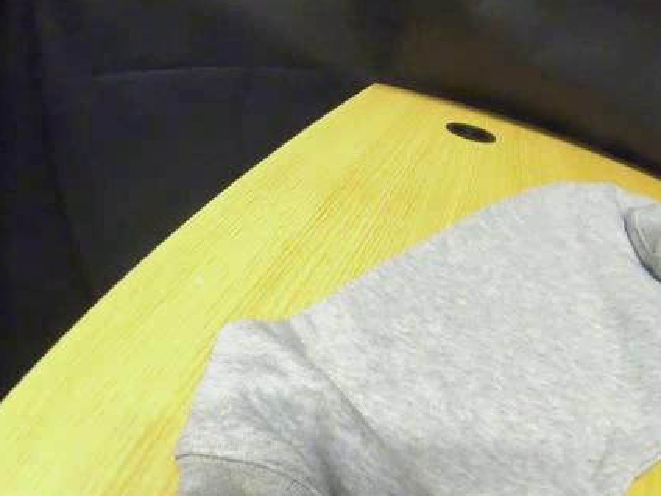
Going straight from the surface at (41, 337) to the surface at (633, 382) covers 66.7 cm.
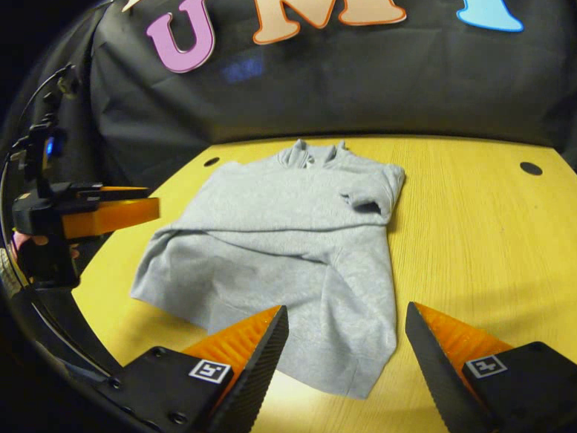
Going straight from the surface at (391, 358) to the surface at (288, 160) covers 44.3 cm.
